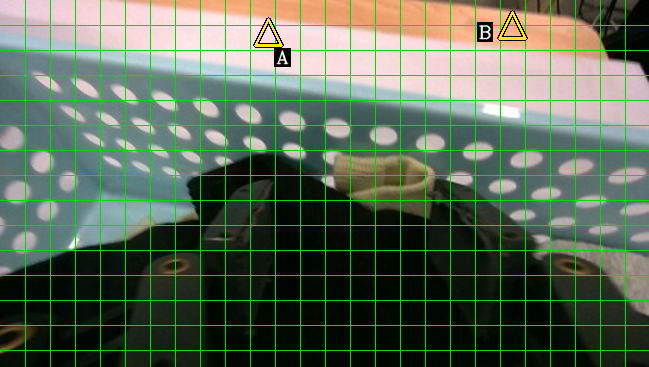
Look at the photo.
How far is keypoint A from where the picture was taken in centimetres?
about 24.7 cm

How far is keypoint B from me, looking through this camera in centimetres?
about 28.9 cm

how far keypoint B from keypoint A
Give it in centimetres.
about 21.2 cm

